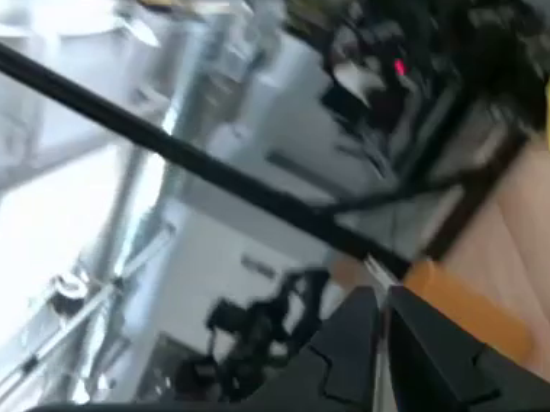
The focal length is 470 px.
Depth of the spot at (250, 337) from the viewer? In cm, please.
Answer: around 87.5 centimetres
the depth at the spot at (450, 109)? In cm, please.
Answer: around 107.7 centimetres
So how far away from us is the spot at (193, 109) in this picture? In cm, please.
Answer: around 456.3 centimetres
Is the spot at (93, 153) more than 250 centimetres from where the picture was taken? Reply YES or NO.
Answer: YES
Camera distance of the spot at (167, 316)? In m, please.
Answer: around 4.740 metres
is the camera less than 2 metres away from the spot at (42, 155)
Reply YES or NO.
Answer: NO
